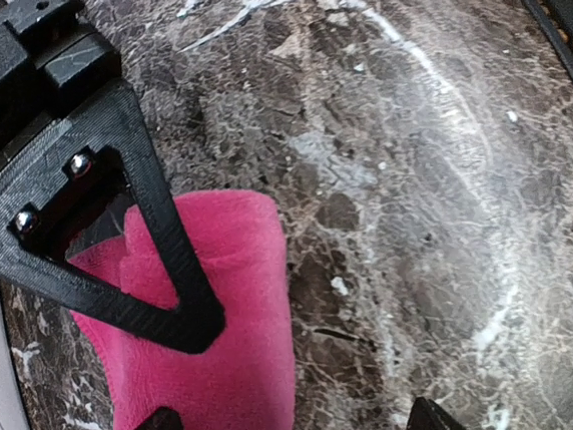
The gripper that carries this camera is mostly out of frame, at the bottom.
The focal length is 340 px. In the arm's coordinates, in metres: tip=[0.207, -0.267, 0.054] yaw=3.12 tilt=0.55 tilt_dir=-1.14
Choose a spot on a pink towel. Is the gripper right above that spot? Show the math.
Pink towel: at (231, 393)
Where the gripper would land: (324, 378)
Gap right in the image: about -0.021 m
Gap up in the image: about 0.007 m (as if seen from straight overhead; perspective puts the point's pixel below the landing spot)
Image right, in the arm's axes = (cos(yaw), sin(yaw)) = (cos(3.12), sin(3.12)) = (-1.000, 0.022)
Image up, in the arm's axes = (-sin(yaw), cos(yaw)) = (-0.022, -1.000)
Move = gap right * image right + gap up * image up = -0.021 * (-1.000, 0.022) + 0.007 * (-0.022, -1.000) = (0.021, -0.007) m
New position = tip + move = (0.207, -0.267) + (0.021, -0.007) = (0.228, -0.274) m
Length of the move = sqrt(0.021^2 + (-0.007)^2) = 0.022 m
Lined up (within 0.02 m)? 0.022 >= 0.02, so no
